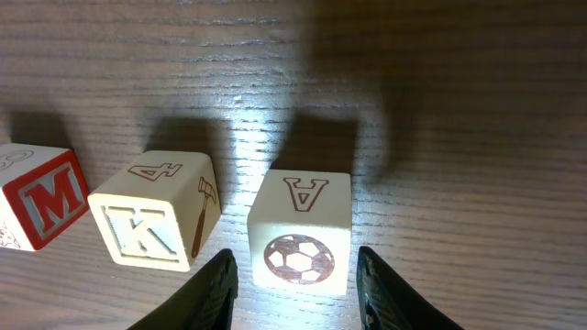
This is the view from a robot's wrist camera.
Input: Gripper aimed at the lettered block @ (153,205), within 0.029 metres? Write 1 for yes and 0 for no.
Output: 0
